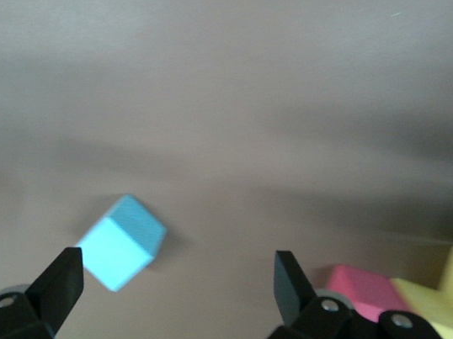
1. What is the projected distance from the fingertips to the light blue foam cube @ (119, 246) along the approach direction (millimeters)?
144 millimeters.
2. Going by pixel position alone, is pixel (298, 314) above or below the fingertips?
Pixel (298, 314) appears below the fingertips in the image.
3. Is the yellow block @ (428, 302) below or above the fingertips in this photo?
The yellow block @ (428, 302) appears below the fingertips in the photo.
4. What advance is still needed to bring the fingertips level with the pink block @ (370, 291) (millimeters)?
Approximately 148 millimeters.
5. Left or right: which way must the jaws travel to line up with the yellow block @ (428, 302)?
The yellow block @ (428, 302)? right.
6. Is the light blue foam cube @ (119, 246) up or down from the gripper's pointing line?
Shift down.
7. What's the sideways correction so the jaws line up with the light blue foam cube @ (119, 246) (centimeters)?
Just about 7 centimeters to the left.
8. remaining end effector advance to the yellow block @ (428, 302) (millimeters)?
Around 149 millimeters to go.
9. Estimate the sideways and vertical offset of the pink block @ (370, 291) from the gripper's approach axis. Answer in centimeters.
Shift 18 centimeters to the right and 10 centimeters down.
